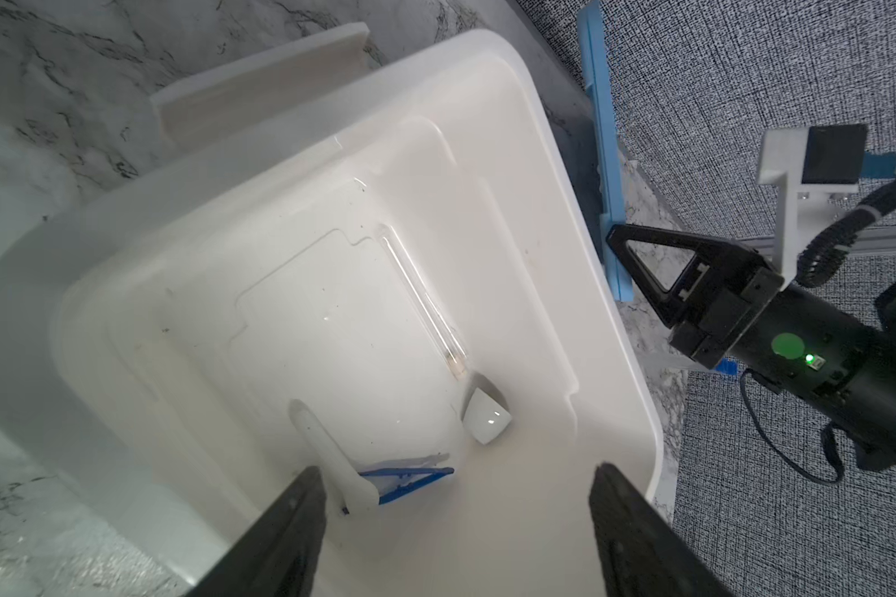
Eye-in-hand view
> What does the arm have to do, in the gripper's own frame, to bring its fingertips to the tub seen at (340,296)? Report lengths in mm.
left: 93 millimetres, down: 71 millimetres and forward: 212 millimetres
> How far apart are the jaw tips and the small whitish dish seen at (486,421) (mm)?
297 millimetres
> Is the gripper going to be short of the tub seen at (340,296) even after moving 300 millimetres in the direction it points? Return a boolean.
false
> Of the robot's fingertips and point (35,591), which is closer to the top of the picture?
the robot's fingertips
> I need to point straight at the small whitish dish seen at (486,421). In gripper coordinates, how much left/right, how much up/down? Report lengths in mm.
right: 33 millimetres and down: 206 millimetres
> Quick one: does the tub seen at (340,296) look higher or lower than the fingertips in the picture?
higher
